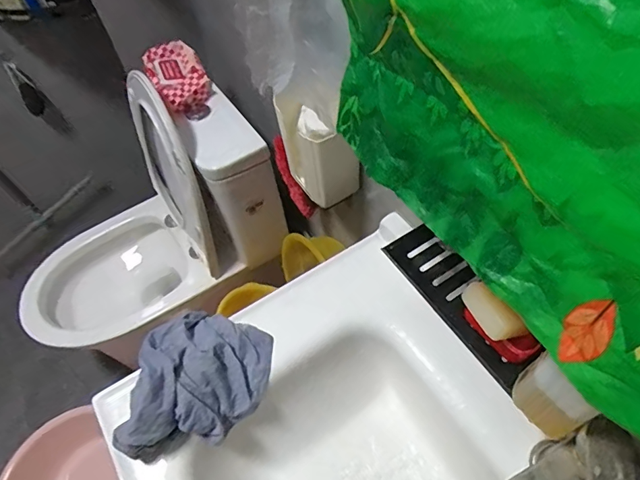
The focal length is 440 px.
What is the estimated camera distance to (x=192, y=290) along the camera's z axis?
44.19 inches

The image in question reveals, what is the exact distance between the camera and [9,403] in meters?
1.15

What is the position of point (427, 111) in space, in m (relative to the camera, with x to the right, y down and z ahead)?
(0.069, -0.082, 0.273)

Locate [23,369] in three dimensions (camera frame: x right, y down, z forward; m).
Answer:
(-0.732, 0.323, 1.166)

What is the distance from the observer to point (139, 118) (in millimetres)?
1085

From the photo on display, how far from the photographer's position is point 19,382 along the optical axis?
116.4 cm

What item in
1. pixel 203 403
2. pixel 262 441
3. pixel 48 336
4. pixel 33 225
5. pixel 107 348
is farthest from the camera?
pixel 33 225

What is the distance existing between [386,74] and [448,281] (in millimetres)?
285

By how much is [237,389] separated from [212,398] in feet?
0.11

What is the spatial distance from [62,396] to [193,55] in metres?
0.92

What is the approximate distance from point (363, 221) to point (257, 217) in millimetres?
250

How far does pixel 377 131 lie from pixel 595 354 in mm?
202

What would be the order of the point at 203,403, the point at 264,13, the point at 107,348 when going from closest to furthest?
the point at 264,13 → the point at 203,403 → the point at 107,348

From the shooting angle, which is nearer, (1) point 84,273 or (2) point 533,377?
(2) point 533,377

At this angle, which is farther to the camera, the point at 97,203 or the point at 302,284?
the point at 97,203

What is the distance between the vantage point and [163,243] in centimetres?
133.1

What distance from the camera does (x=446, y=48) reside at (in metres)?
0.23

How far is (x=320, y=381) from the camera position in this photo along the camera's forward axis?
2.154 ft

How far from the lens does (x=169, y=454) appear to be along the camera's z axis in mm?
565

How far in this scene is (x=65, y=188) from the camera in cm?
144.2

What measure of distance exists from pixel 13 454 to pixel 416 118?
1.33 metres

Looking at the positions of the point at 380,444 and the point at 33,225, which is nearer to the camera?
the point at 380,444

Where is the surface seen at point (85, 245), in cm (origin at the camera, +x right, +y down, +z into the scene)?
(-62.9, 1.5, 124.9)
